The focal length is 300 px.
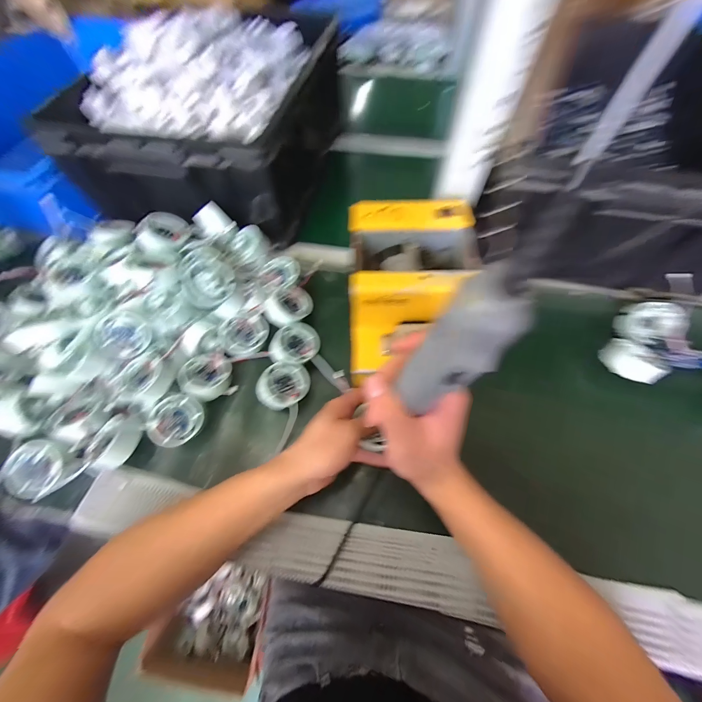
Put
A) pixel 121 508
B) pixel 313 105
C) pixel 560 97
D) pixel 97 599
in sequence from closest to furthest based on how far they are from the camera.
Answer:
pixel 97 599
pixel 560 97
pixel 121 508
pixel 313 105

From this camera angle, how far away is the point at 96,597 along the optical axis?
0.762 ft

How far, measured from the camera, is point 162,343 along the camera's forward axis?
0.387 metres

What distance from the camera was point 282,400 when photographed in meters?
0.364

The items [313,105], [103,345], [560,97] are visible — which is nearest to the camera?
[560,97]

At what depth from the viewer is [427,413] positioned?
0.694ft

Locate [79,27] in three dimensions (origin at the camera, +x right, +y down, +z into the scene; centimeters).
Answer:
(-70.8, -84.4, 77.2)

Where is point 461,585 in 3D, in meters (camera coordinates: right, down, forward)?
(0.109, 0.232, 0.292)

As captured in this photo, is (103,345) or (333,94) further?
(333,94)

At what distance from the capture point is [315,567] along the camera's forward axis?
297 millimetres

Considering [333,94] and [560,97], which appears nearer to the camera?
[560,97]

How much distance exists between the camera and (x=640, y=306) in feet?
1.290

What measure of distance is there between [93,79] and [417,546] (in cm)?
79.8

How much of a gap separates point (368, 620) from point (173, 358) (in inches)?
17.13

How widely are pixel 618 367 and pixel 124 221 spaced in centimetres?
78.2

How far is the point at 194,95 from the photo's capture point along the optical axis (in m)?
0.417

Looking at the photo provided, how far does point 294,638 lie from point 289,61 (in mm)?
862

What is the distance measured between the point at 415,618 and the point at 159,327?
534 millimetres

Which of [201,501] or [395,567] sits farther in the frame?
[395,567]

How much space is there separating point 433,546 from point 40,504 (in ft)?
1.415

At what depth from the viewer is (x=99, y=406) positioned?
0.349 meters

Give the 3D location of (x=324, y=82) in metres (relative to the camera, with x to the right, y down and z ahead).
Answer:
(-0.055, -0.552, 0.608)

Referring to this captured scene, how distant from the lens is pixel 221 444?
360 mm
